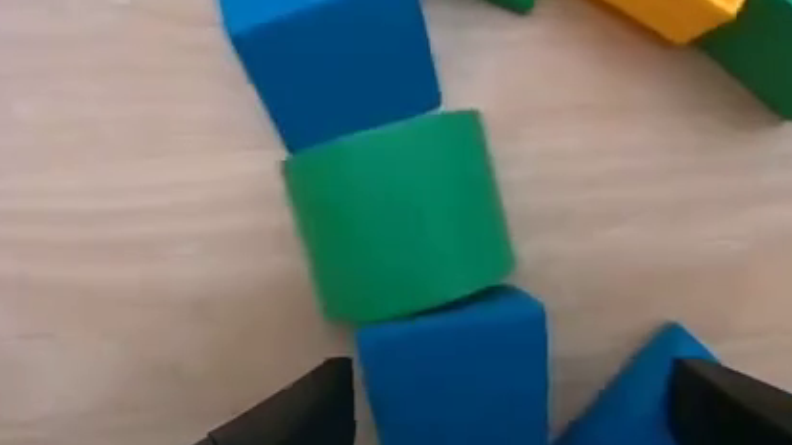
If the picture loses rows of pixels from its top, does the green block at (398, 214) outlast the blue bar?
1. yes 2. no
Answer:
2. no
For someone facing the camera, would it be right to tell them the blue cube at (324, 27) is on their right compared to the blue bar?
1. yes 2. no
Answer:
1. yes
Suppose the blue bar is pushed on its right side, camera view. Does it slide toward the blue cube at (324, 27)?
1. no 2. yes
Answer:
2. yes
